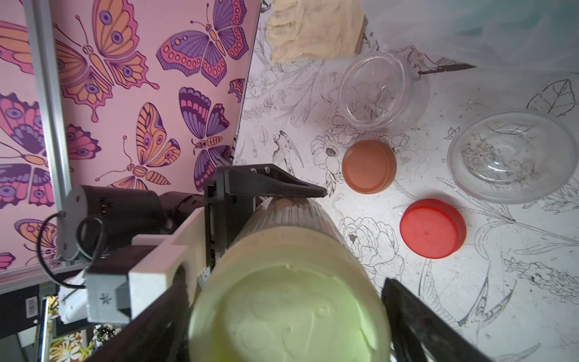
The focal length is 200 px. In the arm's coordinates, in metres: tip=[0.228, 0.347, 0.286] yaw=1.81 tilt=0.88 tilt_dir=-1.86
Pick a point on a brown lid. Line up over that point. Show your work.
Brown lid: pixel (368, 163)
Going straight down, the gripper lands at: (285, 293)
Error right in the picture ≈ -0.078 m (measured in the arm's xy plane; from this camera angle, the point appears right of the landing spot)
Error up in the picture ≈ 0.057 m
Picture right, in the arm's axes = (cos(yaw), sin(yaw)) = (cos(1.81), sin(1.81)) = (-0.237, 0.972)
Picture up, in the arm's axes = (-sin(yaw), cos(yaw)) = (-0.972, -0.237)
Move = error right × picture right + error up × picture up = -0.078 × (-0.237, 0.972) + 0.057 × (-0.972, -0.237) = (-0.037, -0.089) m
Goal = tip + move = (0.228, 0.347) + (-0.037, -0.089) = (0.191, 0.258) m
Distance to move = √((-0.037)² + (-0.089)²) = 0.096 m
Lined up before moving (within 0.02 m)? 0.096 ≥ 0.02, so no
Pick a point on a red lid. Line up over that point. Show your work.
Red lid: pixel (433, 227)
Going straight down, the gripper lands at: (285, 293)
Error right in the picture ≈ 0.010 m
Error up in the picture ≈ -0.017 m (measured in the arm's xy plane; from this camera angle, the point appears above the landing spot)
Picture right, in the arm's axes = (cos(yaw), sin(yaw)) = (cos(1.81), sin(1.81)) = (-0.237, 0.972)
Picture up, in the arm's axes = (-sin(yaw), cos(yaw)) = (-0.972, -0.237)
Move = error right × picture right + error up × picture up = 0.010 × (-0.237, 0.972) + (-0.017) × (-0.972, -0.237) = (0.014, 0.014) m
Goal = tip + move = (0.228, 0.347) + (0.014, 0.014) = (0.242, 0.361) m
Distance to move = √(0.014² + 0.014²) = 0.01980 m
Lined up before moving (within 0.02 m)? 0.01980 < 0.02, so yes
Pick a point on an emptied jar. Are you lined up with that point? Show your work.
Emptied jar: pixel (383, 96)
Going straight down, the gripper lands at: (285, 293)
Error right in the picture ≈ -0.028 m (measured in the arm's xy plane; from this camera angle, the point appears right of the landing spot)
Error up in the picture ≈ 0.127 m
Picture right, in the arm's axes = (cos(yaw), sin(yaw)) = (cos(1.81), sin(1.81)) = (-0.237, 0.972)
Picture up, in the arm's axes = (-sin(yaw), cos(yaw)) = (-0.972, -0.237)
Move = error right × picture right + error up × picture up = -0.028 × (-0.237, 0.972) + 0.127 × (-0.972, -0.237) = (-0.117, -0.057) m
Goal = tip + move = (0.228, 0.347) + (-0.117, -0.057) = (0.111, 0.290) m
Distance to move = √((-0.117)² + (-0.057)²) = 0.130 m
Lined up (within 0.02 m)? 0.130 ≥ 0.02, so no
